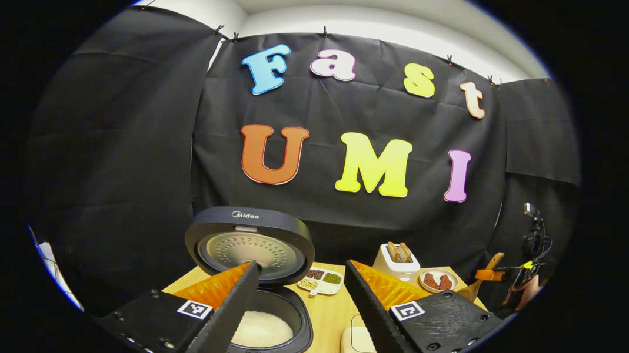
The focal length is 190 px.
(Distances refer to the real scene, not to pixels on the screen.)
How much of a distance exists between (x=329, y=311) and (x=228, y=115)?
1023 mm

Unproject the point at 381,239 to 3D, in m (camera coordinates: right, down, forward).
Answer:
(0.322, 0.340, 0.808)

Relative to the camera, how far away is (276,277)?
0.344 meters

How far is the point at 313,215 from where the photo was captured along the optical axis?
835 millimetres

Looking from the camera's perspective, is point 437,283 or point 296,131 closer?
point 437,283

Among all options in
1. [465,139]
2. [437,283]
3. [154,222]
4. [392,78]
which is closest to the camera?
[437,283]

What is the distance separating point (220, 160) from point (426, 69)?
1225 millimetres

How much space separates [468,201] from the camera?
0.715 meters

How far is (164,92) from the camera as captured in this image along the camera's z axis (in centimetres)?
54.8

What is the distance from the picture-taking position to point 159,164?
2.015ft

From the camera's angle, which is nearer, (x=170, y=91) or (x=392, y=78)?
(x=170, y=91)

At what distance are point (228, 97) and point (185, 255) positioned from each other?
3.197 ft

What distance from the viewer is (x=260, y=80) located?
0.827m

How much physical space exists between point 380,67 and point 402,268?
1021mm

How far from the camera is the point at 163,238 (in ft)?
2.054

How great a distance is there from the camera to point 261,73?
823mm

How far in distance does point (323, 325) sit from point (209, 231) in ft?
1.422

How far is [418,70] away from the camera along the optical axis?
0.739 meters

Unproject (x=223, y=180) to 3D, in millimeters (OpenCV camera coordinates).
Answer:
(-443, 16, 839)

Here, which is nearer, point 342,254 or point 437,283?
point 437,283

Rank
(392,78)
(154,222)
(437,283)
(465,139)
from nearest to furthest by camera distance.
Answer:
(437,283)
(154,222)
(465,139)
(392,78)

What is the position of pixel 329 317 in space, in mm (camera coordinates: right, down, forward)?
(47, 459, 393)

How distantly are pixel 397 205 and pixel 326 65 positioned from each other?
2.849 feet
